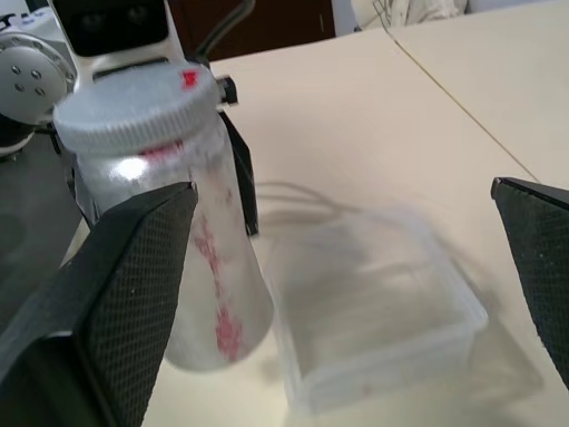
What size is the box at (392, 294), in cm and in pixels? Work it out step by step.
Physical size ≈ 12.3 cm
Endpoints: (277, 332), (459, 273)
Size in pixels = √((459 − 277)² + (332 − 273)²) = 191 px
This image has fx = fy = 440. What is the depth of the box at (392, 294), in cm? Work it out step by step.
Depth = focal length × physical size / size in pixels = 440 × 12.3 / 191 = 28.3 cm
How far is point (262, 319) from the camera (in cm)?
18.0
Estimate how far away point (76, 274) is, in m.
0.061
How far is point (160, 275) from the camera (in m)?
0.078
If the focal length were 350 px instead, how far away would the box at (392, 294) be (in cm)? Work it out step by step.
Depth = focal length × physical size / size in pixels = 350 × 12.3 / 191 = 22.5 cm
